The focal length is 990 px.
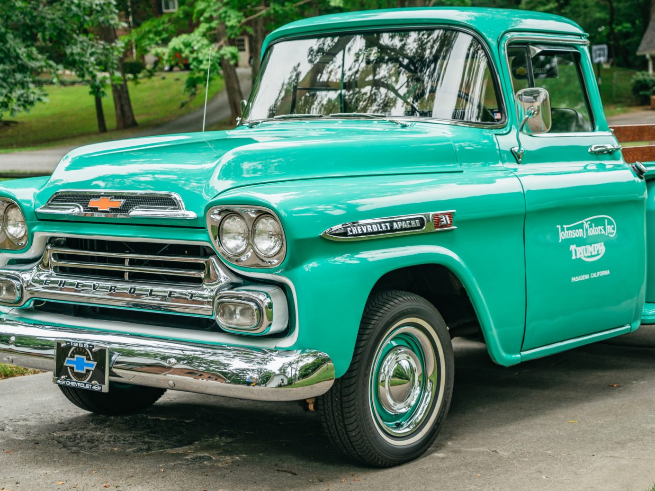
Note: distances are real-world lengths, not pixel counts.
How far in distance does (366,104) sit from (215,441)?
1964 millimetres

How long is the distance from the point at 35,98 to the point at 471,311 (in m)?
11.6

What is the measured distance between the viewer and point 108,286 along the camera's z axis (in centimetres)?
454

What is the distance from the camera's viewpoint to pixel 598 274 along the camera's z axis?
555 centimetres

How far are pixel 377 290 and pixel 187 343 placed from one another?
923mm

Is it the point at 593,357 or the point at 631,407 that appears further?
the point at 593,357

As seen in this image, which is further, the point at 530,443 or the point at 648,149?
the point at 648,149

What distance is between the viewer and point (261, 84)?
5.98 m

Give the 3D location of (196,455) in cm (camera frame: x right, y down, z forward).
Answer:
(-63, 102, 490)

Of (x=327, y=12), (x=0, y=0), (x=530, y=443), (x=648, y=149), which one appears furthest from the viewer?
(x=327, y=12)

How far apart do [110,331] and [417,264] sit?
1424 mm

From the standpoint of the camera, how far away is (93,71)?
55.6 ft

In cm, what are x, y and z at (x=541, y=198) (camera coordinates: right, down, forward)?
(113, -25, 520)

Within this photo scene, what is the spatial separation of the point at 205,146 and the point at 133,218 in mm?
497

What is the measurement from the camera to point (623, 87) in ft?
147

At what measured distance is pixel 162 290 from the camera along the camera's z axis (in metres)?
4.34

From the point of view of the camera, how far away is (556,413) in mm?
5496

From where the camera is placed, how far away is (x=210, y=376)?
4.05 metres

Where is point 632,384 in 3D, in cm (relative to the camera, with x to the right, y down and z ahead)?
(190, 86, 611)

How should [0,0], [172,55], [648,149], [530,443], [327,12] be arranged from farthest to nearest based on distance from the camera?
[327,12]
[172,55]
[0,0]
[648,149]
[530,443]

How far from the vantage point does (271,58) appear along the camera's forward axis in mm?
6009

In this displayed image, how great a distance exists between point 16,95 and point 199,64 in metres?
10.3

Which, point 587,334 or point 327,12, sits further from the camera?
point 327,12
